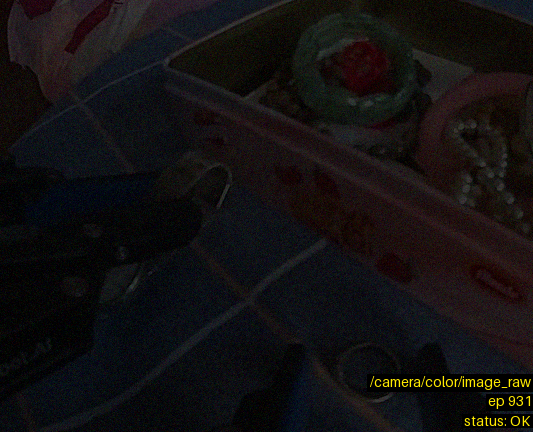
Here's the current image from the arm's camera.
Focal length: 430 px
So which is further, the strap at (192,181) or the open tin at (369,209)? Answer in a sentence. Of the strap at (192,181) and the open tin at (369,209), the one with the larger depth is the strap.
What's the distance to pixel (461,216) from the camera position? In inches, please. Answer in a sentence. Measured from the camera, pixel (461,216) is 3.8 inches away.
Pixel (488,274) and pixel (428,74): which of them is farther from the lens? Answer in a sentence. Given pixel (488,274) and pixel (428,74), the farther one from the lens is pixel (428,74).
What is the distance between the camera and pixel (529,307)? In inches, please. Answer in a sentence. Pixel (529,307) is at a depth of 3.6 inches.
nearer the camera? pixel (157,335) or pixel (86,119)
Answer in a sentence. Of pixel (86,119) and pixel (157,335), the one nearer the lens is pixel (157,335).
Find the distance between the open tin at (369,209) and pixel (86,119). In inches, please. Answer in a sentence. The real-world distance between the open tin at (369,209) and pixel (86,119) is approximately 7.3 inches.
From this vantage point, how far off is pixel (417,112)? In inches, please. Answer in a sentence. From the viewpoint of this photo, pixel (417,112) is 7.5 inches away.
